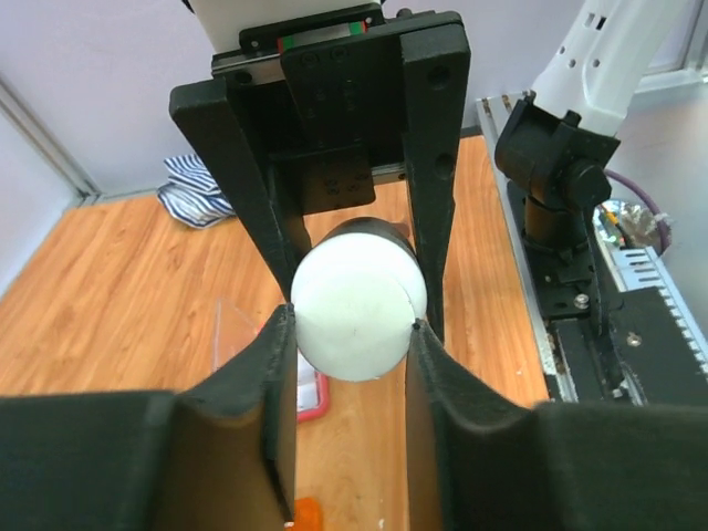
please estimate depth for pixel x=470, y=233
48.8cm.

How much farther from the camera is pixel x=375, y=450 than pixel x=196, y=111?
21.4cm.

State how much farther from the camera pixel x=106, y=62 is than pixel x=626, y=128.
9.8cm.

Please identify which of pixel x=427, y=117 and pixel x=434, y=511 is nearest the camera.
Pixel x=434, y=511.

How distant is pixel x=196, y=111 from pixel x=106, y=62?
66.4cm.

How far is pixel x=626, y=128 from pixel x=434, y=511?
61.2cm.

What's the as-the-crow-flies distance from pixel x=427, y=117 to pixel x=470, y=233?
35.5cm.

